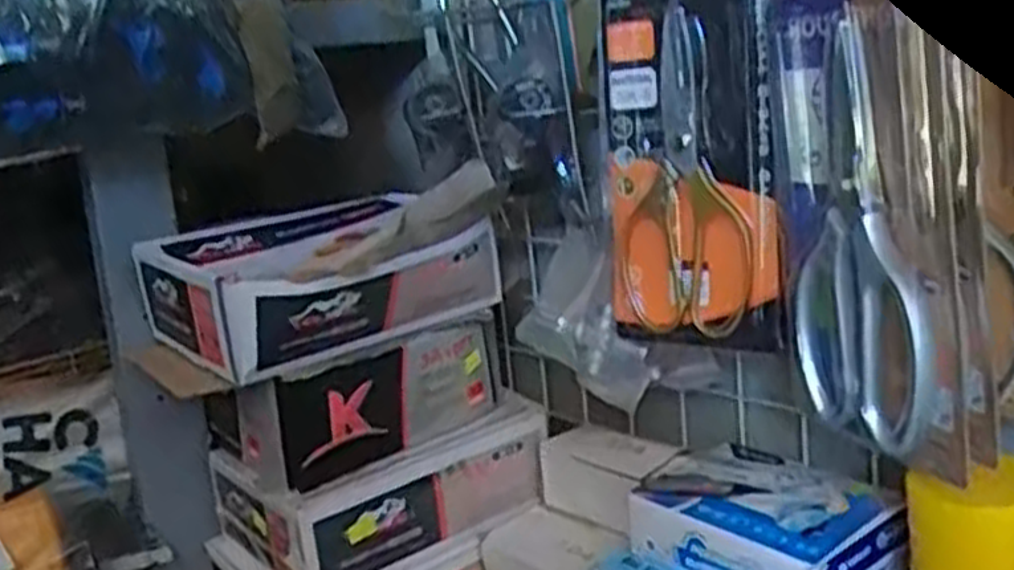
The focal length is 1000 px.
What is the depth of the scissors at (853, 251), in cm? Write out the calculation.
Edges: (855, 18), (866, 440)
Real size across the view ≈ 20.3 cm
Apparent size = √((866 − 855)² + (440 − 18)²) = 422 px
Depth = focal length × real size ÷ apparent size = 1000 × 20.3 ÷ 422 = 48.1 cm
